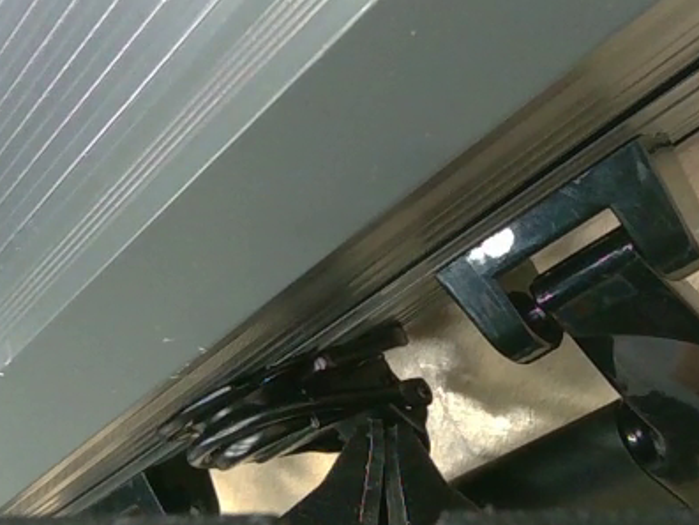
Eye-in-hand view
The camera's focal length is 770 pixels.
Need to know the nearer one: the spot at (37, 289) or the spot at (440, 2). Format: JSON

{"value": "spot at (440, 2)"}

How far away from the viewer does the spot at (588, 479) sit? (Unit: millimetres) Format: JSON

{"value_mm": 136}

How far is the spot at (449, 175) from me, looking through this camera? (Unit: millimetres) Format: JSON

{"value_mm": 74}

